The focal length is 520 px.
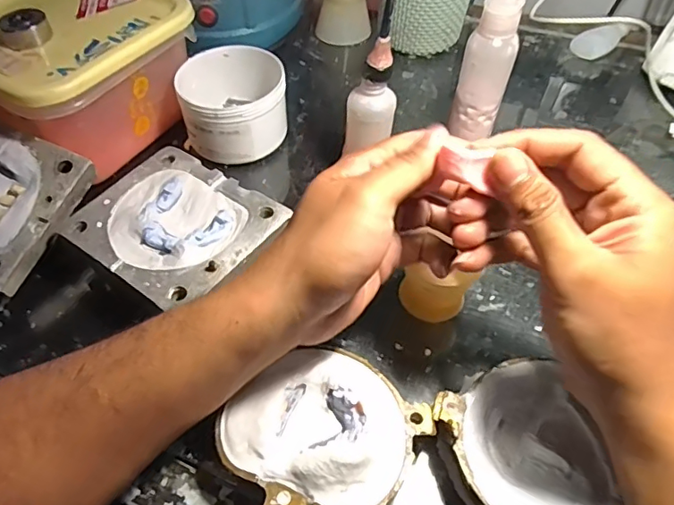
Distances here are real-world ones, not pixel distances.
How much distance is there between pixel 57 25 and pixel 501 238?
0.380 meters

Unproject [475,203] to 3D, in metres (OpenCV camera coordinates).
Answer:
(0.066, -0.024, 0.264)

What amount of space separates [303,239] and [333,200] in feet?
0.079

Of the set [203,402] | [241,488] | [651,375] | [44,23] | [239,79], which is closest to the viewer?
[651,375]

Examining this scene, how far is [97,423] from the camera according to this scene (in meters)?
0.237

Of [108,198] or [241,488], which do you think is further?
[108,198]

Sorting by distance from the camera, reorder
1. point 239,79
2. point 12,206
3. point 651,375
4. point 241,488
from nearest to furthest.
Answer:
point 651,375 < point 241,488 < point 12,206 < point 239,79

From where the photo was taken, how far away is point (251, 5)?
1.706ft

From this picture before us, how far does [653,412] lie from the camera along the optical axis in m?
0.224

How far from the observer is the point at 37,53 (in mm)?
397

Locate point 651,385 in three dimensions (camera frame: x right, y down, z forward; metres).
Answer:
(0.127, 0.055, 0.224)

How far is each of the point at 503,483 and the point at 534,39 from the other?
1.624ft

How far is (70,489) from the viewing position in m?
0.237

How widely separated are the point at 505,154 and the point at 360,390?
0.474ft

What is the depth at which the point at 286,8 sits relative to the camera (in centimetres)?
55.9

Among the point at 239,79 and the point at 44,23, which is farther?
the point at 239,79

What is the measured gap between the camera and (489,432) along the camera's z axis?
295mm

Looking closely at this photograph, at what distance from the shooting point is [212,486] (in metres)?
0.289

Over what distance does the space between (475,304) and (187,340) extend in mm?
215

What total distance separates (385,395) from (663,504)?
13.0cm

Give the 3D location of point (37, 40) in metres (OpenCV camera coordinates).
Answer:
(-0.238, -0.167, 0.398)

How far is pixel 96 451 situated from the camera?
0.784ft

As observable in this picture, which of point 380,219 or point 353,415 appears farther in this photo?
point 353,415
